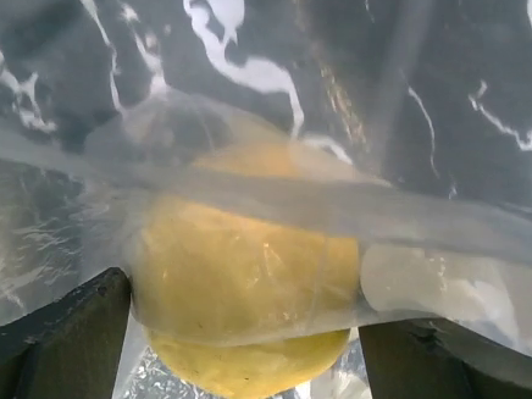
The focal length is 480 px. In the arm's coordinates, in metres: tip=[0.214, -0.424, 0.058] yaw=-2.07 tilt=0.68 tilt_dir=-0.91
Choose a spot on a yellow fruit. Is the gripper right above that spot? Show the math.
Yellow fruit: pixel (249, 280)
Going straight down, the gripper lands at: (244, 284)
Error right in the image ≈ -0.005 m
Error up in the image ≈ 0.010 m
Image right, in the arm's axes = (cos(yaw), sin(yaw)) = (cos(-2.07), sin(-2.07)) = (-0.479, -0.878)
Image up, in the arm's axes = (-sin(yaw), cos(yaw)) = (0.878, -0.479)
Move = error right × image right + error up × image up = -0.005 × (-0.479, -0.878) + 0.010 × (0.878, -0.479) = (0.011, 0.000) m
New position = tip + move = (0.214, -0.424) + (0.011, 0.000) = (0.225, -0.424) m
Length of the move = √(0.011² + 0.000²) = 0.011 m
Lined up (within 0.02 m)? 0.011 < 0.02, so yes
